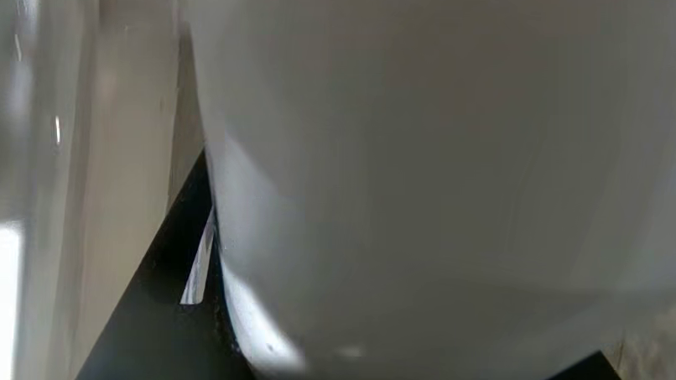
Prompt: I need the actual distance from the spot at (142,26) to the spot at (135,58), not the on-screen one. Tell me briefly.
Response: roughly 34 millimetres

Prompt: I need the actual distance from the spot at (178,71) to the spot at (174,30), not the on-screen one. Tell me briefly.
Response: roughly 44 millimetres

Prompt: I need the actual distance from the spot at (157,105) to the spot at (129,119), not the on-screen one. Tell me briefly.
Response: roughly 47 millimetres

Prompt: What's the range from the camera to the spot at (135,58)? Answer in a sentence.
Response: I'd say 513 millimetres.

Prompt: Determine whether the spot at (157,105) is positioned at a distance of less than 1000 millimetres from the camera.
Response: Yes

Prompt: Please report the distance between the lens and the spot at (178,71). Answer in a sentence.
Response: The depth is 582 millimetres.

